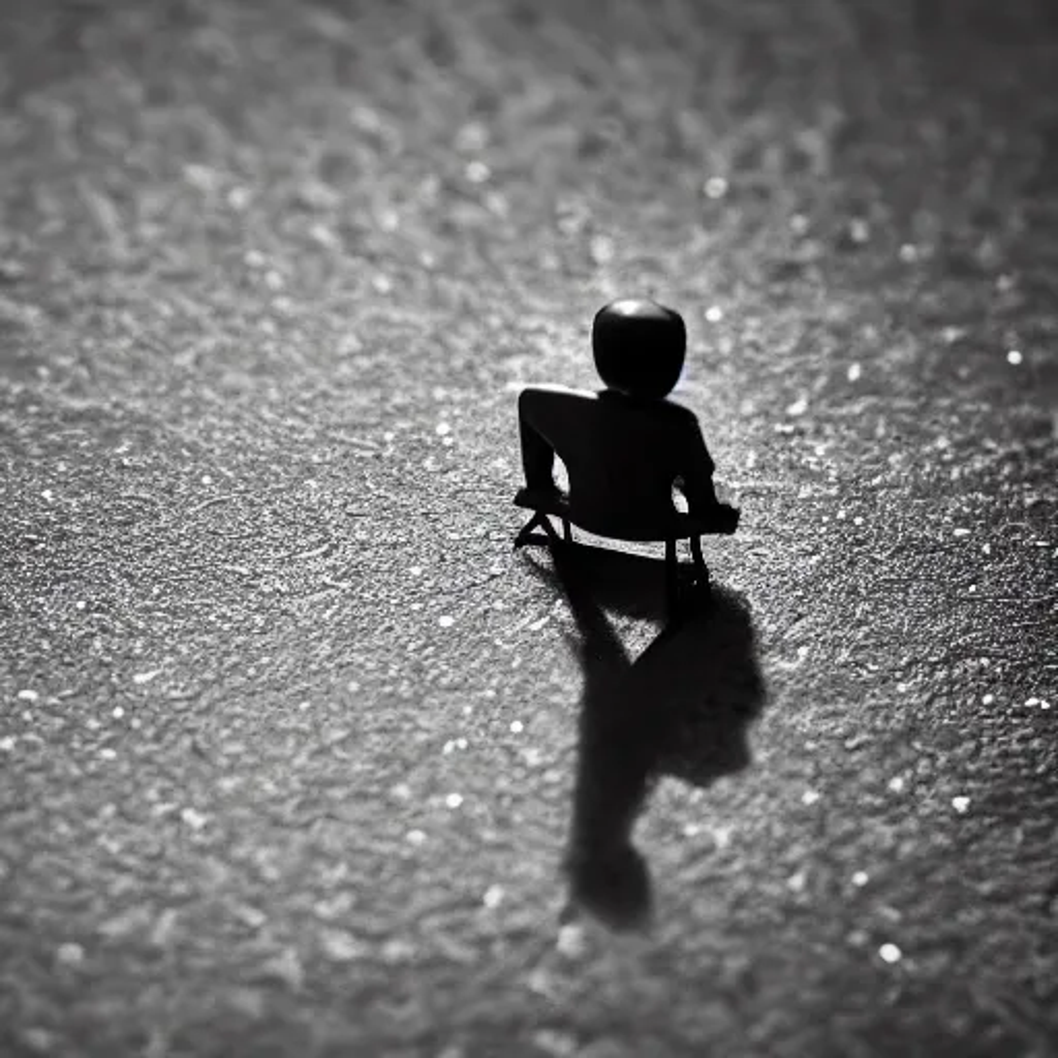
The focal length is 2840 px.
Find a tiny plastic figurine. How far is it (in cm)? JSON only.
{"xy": [623, 443], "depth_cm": 27.3}
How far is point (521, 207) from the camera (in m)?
0.355
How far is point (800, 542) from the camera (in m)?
0.295
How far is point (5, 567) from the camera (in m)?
0.291
